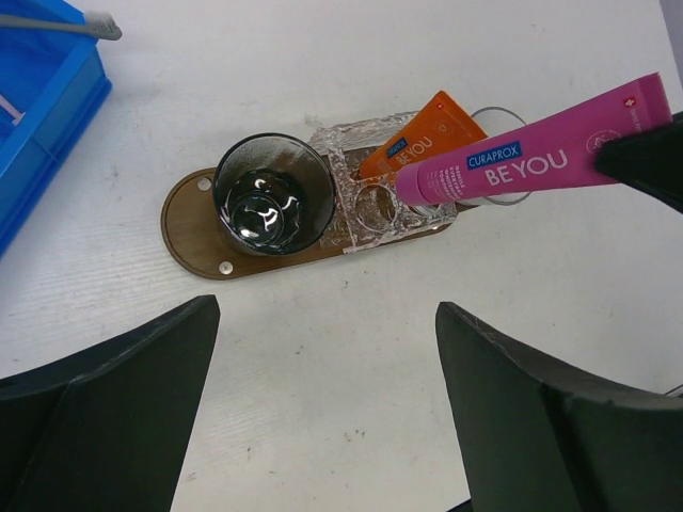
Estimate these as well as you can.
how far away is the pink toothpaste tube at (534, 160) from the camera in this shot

0.202 m

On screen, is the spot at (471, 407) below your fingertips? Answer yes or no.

yes

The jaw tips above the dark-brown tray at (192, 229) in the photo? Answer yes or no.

no

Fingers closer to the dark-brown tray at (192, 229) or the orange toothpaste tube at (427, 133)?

the orange toothpaste tube

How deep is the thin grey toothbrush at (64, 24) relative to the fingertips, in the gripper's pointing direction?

0.228 m

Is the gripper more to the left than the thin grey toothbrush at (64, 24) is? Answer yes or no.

no

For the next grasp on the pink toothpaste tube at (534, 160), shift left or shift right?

right

